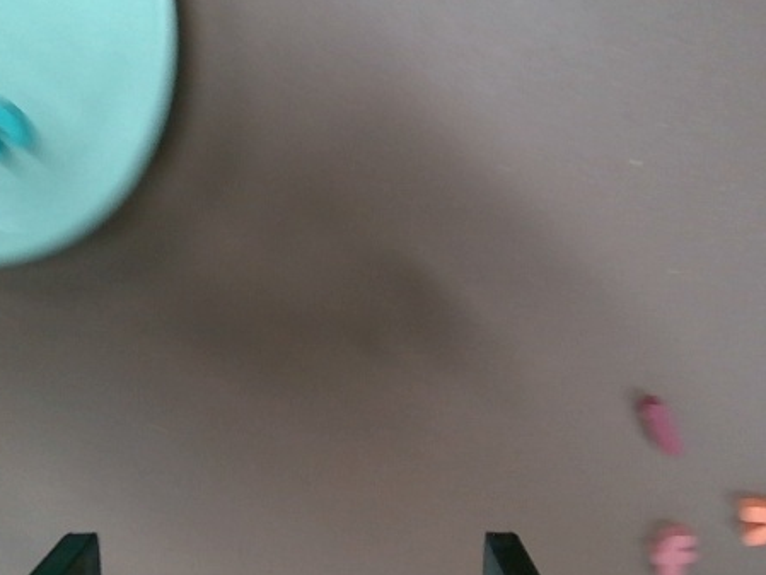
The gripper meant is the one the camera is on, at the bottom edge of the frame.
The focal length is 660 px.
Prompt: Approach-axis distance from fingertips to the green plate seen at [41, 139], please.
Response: 11.7 centimeters ahead.

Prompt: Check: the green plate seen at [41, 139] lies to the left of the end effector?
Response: yes

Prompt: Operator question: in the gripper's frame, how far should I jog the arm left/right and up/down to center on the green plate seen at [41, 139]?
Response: It's 11.1 centimeters to the left and 11.8 centimeters up in the gripper's frame.

